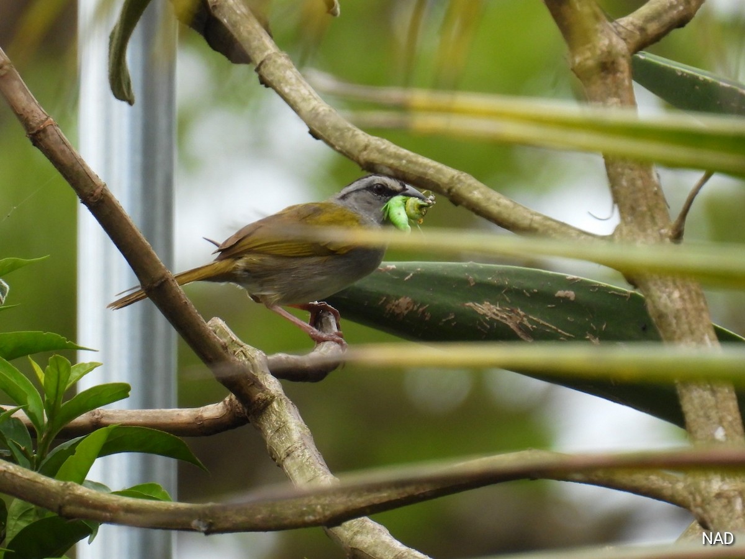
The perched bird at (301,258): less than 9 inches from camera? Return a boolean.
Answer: false
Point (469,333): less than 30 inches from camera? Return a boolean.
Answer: true
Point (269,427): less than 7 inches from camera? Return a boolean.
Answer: false
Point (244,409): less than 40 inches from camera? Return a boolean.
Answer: true
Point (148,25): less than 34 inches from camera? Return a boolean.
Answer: true
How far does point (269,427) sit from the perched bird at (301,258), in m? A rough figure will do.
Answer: 0.18 meters
